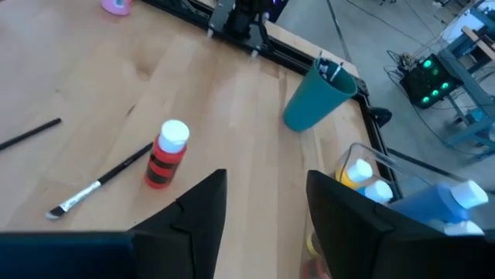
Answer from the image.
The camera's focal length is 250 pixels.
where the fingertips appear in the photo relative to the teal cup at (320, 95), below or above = Below
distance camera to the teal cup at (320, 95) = 402 millimeters
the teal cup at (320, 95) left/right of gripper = Right
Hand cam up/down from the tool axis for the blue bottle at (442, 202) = Down
